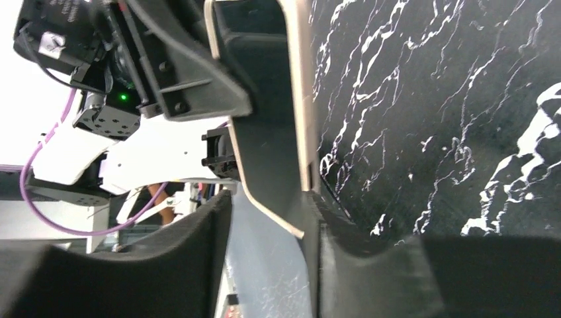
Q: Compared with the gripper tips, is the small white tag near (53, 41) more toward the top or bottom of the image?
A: top
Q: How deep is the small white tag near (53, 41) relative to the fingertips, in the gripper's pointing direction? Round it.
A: 6 in
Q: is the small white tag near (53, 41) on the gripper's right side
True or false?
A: false
